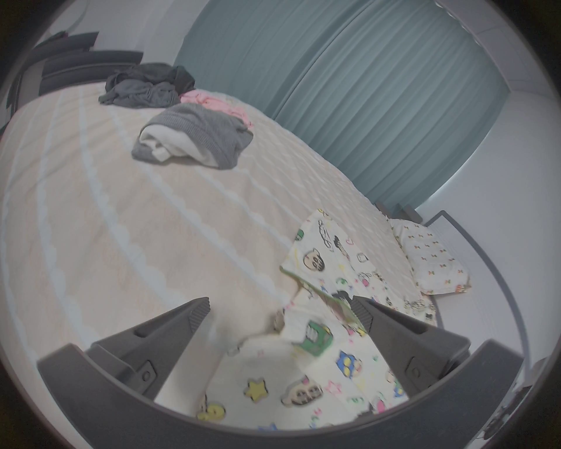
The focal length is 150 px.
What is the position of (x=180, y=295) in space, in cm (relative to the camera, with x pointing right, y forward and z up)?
(-8.4, 10.8, -6.2)

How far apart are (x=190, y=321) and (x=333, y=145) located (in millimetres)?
1488

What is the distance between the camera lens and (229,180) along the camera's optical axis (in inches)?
9.74

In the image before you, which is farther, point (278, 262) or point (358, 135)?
point (358, 135)

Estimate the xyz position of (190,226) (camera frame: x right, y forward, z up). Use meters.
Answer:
(-0.099, 0.156, -0.003)

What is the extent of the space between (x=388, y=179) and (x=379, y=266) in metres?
1.247

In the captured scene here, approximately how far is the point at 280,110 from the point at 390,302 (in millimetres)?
1542

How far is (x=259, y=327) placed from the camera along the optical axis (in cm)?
12.7

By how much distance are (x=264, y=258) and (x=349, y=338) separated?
0.525ft

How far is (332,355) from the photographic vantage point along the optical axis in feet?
0.449

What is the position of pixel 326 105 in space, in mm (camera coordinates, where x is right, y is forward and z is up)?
(406, 1063, 1015)

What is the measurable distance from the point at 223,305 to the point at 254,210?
0.477ft

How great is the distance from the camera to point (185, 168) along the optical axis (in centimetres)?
20.8

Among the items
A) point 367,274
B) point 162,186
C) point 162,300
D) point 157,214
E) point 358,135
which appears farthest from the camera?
point 358,135

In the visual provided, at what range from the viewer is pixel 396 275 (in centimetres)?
44.3

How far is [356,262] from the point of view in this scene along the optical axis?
0.311 meters

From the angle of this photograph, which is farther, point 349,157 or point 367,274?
point 349,157

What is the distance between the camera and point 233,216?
20.0cm

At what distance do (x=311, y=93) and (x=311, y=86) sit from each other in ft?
0.187

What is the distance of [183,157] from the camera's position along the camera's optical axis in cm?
22.1

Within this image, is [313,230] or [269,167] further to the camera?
[269,167]

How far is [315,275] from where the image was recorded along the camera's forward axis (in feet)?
0.673

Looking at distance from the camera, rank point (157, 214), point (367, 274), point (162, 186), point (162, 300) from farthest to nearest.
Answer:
1. point (367, 274)
2. point (162, 186)
3. point (157, 214)
4. point (162, 300)
